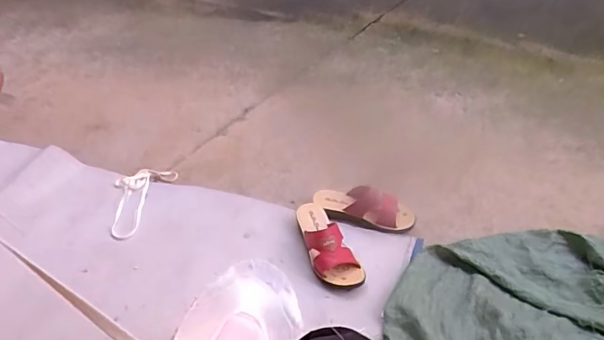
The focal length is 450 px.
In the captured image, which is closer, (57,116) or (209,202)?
(209,202)

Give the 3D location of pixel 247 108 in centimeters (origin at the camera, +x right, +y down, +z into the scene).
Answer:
(-17.2, -19.4, 142.5)

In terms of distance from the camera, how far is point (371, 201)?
1007 millimetres

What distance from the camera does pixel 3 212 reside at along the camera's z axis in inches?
43.13

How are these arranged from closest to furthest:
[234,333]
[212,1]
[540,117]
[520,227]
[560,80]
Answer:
1. [234,333]
2. [520,227]
3. [540,117]
4. [560,80]
5. [212,1]

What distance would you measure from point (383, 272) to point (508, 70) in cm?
101.1

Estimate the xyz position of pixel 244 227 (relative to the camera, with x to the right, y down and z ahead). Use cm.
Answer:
(-13.3, 13.3, 104.0)

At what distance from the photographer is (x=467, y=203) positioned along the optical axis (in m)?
1.073

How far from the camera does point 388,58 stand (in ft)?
5.382

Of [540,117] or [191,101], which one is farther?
[191,101]

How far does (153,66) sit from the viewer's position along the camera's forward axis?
168.1 cm

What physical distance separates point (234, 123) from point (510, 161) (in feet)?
2.544

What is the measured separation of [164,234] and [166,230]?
12mm

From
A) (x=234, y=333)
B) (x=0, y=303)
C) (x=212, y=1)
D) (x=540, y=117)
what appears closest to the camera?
(x=234, y=333)

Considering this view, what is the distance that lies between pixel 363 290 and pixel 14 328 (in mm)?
668

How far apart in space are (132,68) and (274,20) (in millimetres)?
672

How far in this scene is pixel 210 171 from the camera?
1.186m

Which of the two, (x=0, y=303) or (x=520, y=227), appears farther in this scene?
(x=520, y=227)

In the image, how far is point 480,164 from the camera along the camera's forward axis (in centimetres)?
119.2

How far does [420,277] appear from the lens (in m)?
0.887

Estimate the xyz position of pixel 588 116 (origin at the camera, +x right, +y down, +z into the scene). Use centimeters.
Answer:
(81.4, -15.3, 128.7)

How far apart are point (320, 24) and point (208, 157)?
1009 millimetres

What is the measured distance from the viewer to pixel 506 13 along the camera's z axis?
1780 mm
